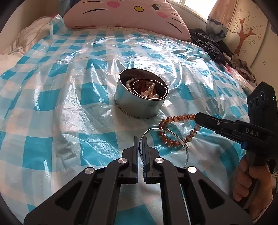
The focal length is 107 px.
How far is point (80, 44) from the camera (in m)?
0.371
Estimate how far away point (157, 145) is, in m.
0.160
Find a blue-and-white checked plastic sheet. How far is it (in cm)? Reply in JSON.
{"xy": [52, 104], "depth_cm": 15.5}
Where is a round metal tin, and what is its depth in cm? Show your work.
Pixel: (142, 105)
Endpoints: (117, 86), (163, 101)
Apparent span = √((163 − 117)² + (101 − 86)²) = 48 px
Real span ≈ 8.3 cm
Depth = focal length × real span / apparent span = 107 × 8.3 / 48 = 18.5 cm
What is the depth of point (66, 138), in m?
0.119
